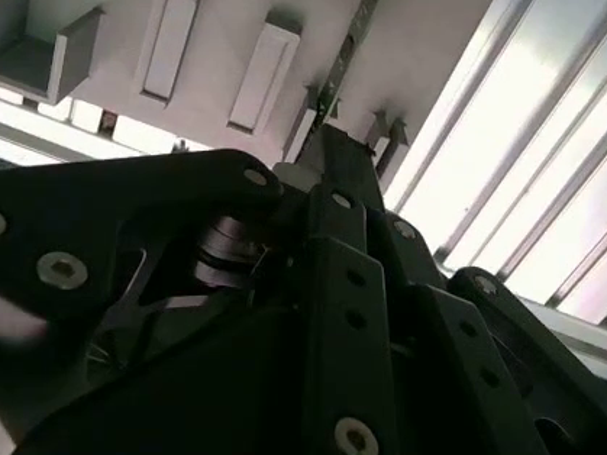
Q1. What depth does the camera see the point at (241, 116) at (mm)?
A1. 272

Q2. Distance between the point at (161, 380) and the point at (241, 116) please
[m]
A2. 0.213

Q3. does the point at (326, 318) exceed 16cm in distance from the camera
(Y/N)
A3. N

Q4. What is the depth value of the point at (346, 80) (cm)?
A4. 27.0

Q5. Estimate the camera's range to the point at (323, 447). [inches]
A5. 2.5

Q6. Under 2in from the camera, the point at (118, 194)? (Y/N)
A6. N

